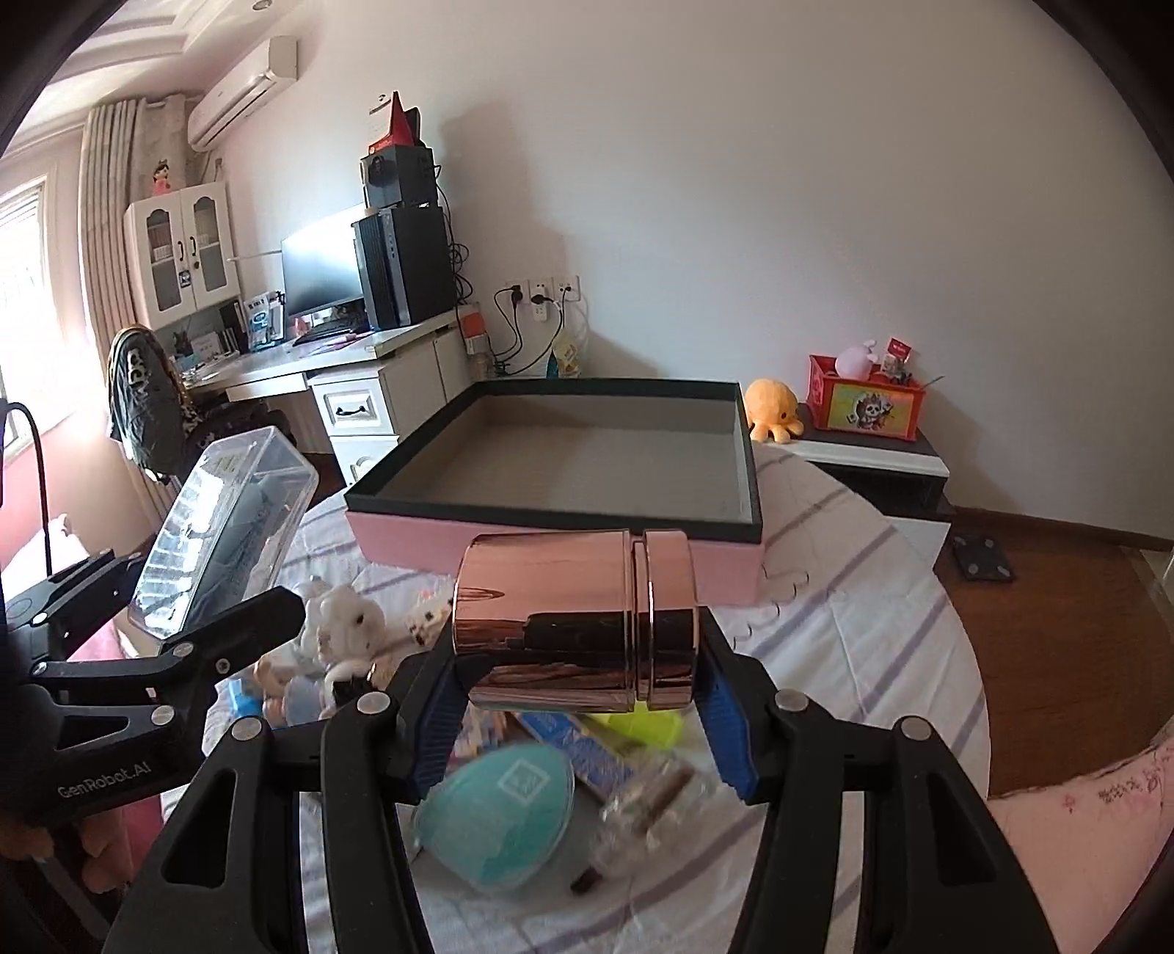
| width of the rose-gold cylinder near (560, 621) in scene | 5.2cm. |
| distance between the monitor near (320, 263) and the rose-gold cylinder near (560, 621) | 183.1cm. |
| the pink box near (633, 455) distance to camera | 41.6cm. |
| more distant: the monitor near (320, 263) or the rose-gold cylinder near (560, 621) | The monitor. |
